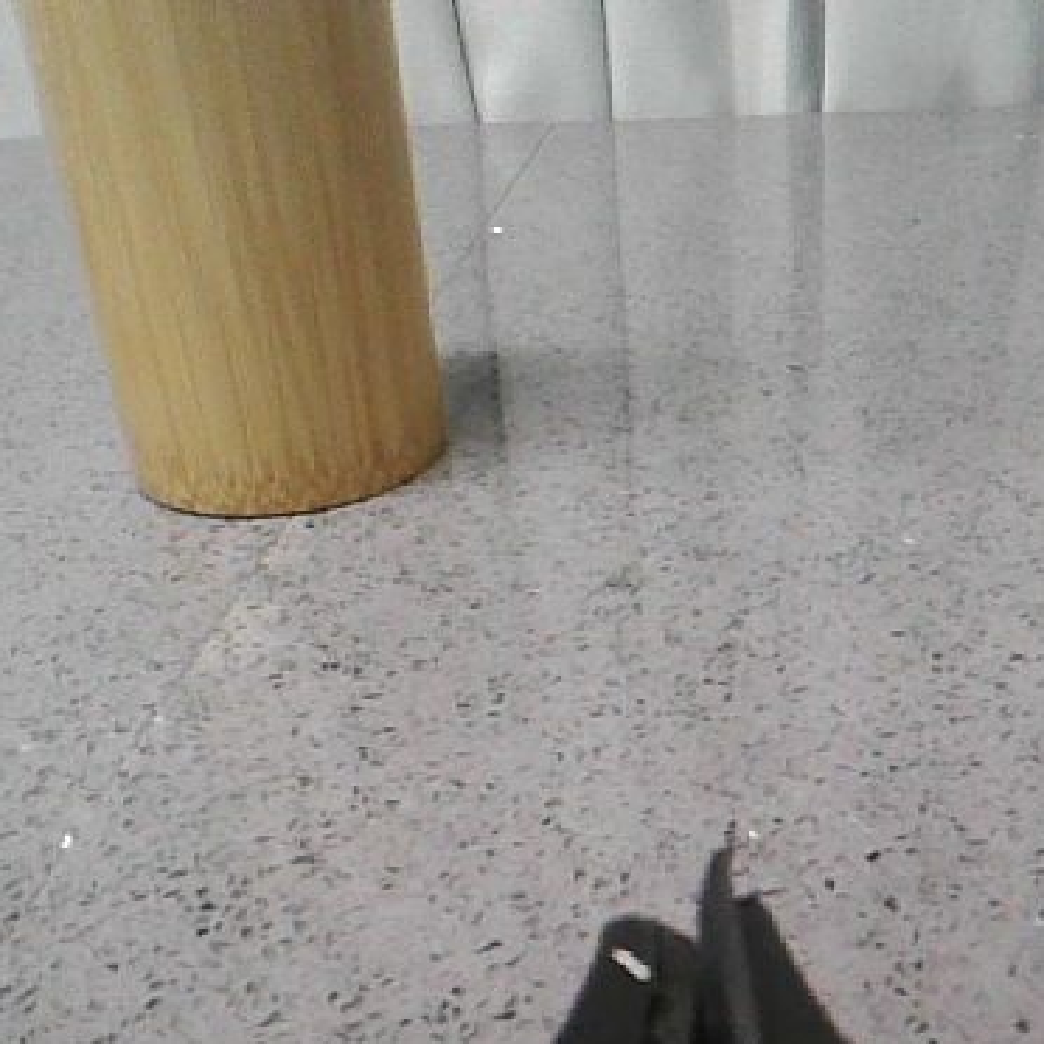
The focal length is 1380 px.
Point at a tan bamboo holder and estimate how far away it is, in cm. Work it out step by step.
Location: (228, 133)
Endpoints: (88, 266), (416, 220)
Size in the image = sqrt((416 - 88)^2 + (266 - 220)^2) = 331 px
True size ≈ 7.5 cm
Distance from the camera = focal length * true size / size in the image = 1380 * 7.5 / 331 = 31.3 cm
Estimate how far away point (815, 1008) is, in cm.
9.5
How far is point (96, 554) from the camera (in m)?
0.326
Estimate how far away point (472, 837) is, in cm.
23.1
